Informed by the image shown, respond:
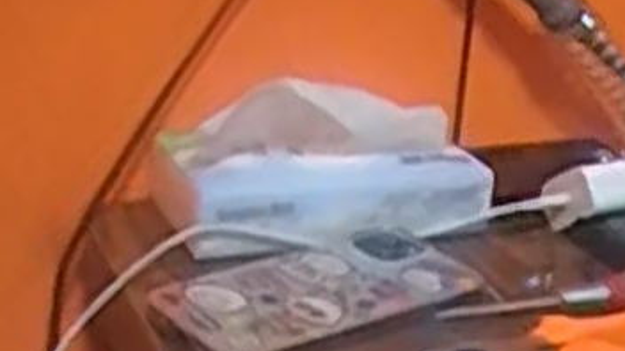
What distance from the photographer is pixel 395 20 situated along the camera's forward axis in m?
0.67

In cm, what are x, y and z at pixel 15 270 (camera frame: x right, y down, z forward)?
(-15.4, 4.9, 70.5)

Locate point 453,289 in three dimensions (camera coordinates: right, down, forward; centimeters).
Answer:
(6.0, 4.9, 58.8)

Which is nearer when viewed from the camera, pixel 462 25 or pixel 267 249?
pixel 267 249

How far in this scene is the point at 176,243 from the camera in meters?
0.59

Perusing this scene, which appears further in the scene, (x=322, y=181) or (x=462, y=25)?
(x=462, y=25)

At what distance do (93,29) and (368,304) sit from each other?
0.18 m

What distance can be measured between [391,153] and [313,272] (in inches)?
3.16

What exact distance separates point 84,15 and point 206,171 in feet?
0.29

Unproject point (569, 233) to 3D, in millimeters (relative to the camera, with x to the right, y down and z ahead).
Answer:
(123, 28, 658)

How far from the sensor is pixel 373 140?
24.59 inches

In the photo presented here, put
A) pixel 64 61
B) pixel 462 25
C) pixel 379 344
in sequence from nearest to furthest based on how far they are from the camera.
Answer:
pixel 379 344, pixel 64 61, pixel 462 25

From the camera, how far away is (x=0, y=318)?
28.38 inches

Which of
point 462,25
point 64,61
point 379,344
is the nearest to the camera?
point 379,344

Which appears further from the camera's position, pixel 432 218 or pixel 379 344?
pixel 432 218

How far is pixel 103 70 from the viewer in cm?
63.5

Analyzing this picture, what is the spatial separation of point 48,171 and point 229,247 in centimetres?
11.4

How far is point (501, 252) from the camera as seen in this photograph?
2.165ft

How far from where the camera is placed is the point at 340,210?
0.62m

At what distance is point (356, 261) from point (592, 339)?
0.359ft

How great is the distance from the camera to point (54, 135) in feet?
2.10

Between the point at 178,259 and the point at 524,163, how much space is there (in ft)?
0.67

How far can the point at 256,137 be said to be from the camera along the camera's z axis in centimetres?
60.2
